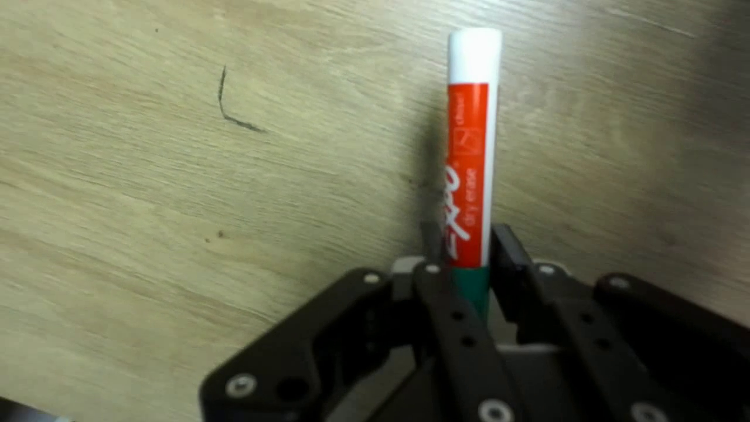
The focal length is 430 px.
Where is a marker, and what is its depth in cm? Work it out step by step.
Position in the image: (468, 170)
Edges: (444, 171), (493, 174)
Apparent span = sqrt((493 - 444)^2 + (174 - 171)^2) = 49 px
Actual span: about 1.7 cm
Depth = focal length * actual span / apparent span = 430 * 1.7 / 49 = 14.9 cm
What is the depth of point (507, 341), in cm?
25.5
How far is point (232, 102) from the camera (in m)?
0.238
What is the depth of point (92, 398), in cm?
32.0
